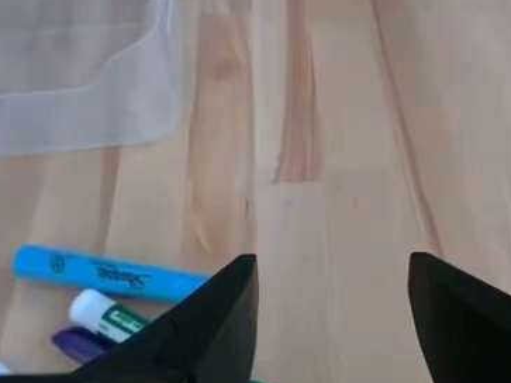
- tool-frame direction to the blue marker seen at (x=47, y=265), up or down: down
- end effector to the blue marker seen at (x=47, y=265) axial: 11 centimeters
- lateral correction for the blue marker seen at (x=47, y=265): left
